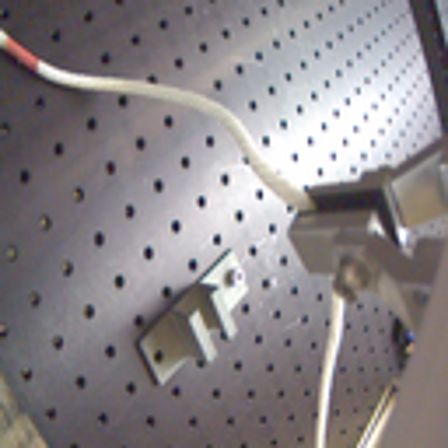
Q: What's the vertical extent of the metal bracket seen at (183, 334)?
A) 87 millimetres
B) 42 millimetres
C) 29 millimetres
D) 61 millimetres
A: C
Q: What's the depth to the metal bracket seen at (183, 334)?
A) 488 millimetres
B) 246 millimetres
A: B
